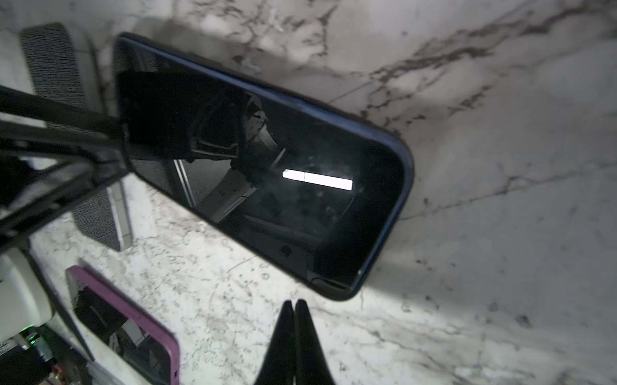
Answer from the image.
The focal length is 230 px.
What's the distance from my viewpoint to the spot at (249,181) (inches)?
4.1 in
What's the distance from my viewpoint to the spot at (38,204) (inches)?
3.7 in
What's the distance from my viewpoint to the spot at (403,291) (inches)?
4.0 in
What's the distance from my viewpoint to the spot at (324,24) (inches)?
3.2 in
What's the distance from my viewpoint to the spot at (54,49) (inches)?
5.0 in
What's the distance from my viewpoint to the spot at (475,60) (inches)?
2.8 in
